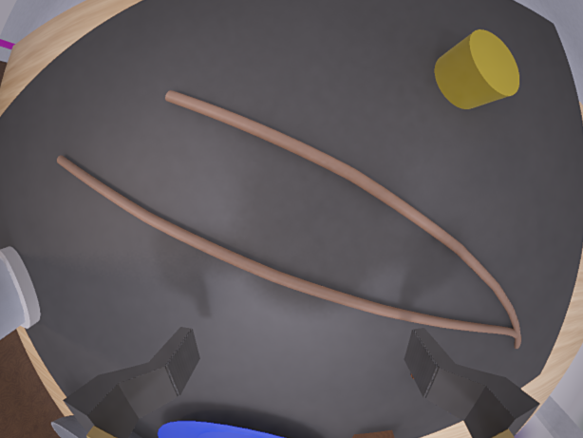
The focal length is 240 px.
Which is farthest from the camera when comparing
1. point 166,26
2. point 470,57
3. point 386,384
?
point 386,384

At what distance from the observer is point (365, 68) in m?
0.10

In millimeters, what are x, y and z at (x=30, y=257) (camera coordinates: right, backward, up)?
(-245, -129, -34)

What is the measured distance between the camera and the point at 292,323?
12.6cm

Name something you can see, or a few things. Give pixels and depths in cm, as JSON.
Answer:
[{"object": "cylinder", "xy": [477, 71], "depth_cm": 6.9}]

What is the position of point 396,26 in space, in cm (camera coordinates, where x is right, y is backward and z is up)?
(5.8, -9.5, 10.7)

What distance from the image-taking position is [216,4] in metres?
0.10

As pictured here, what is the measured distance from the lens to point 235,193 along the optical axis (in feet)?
0.38

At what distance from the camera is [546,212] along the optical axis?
109mm

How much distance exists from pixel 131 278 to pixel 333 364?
138 mm

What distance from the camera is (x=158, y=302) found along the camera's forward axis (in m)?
0.13

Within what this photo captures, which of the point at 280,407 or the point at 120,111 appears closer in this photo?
the point at 120,111

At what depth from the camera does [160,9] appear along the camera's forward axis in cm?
9.5

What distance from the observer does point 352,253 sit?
118 millimetres

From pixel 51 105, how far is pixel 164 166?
13.4 centimetres

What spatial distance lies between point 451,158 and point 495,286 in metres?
0.09

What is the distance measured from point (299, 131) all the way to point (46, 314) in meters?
0.29
